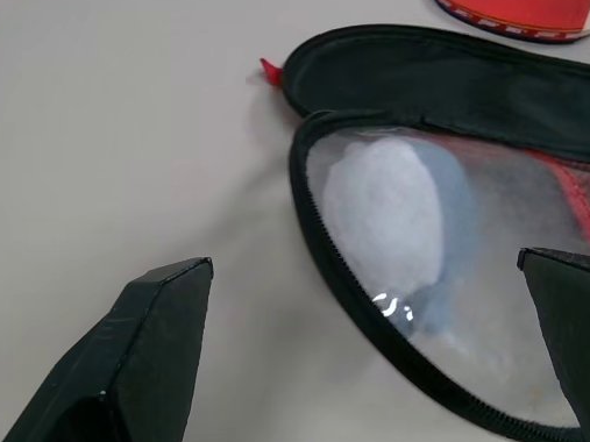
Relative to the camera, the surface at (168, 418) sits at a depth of 75 millimeters.
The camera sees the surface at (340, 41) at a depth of 338 millimeters.
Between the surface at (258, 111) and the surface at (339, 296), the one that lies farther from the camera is the surface at (258, 111).
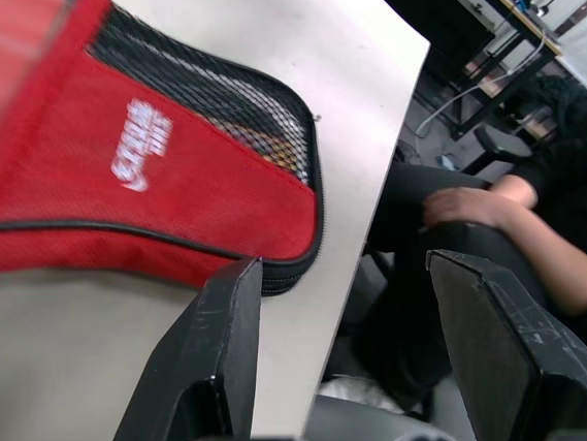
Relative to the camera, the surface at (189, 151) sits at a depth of 176 millimeters.
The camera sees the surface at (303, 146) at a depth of 236 millimeters.
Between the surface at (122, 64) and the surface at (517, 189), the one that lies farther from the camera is the surface at (517, 189).
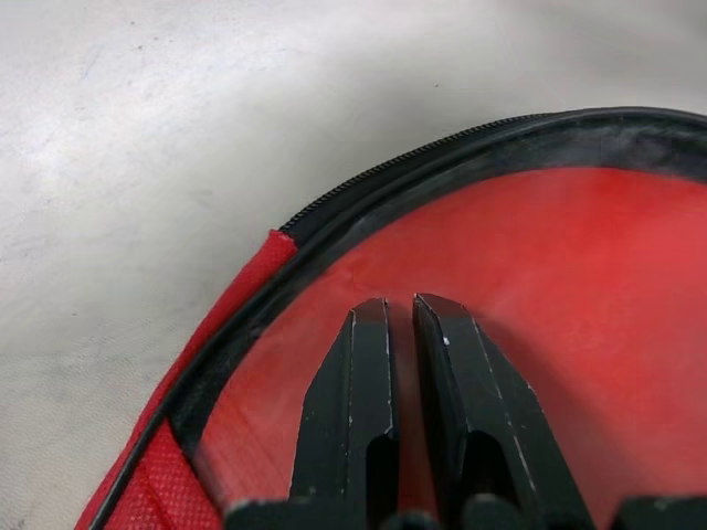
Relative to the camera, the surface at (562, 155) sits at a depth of 118 millimeters.
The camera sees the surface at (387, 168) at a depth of 115 millimeters.
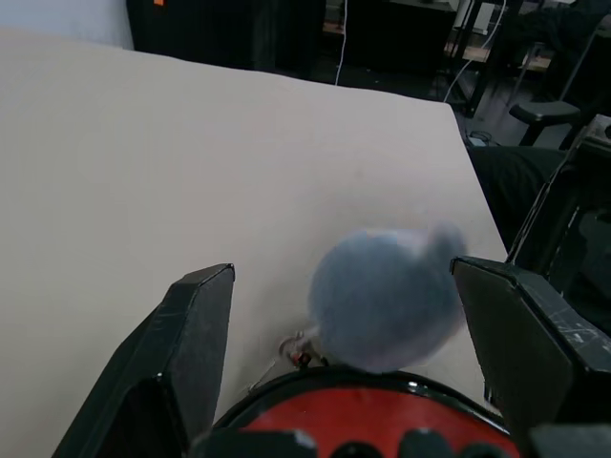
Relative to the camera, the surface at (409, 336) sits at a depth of 155 millimeters.
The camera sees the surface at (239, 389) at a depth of 193 millimeters.
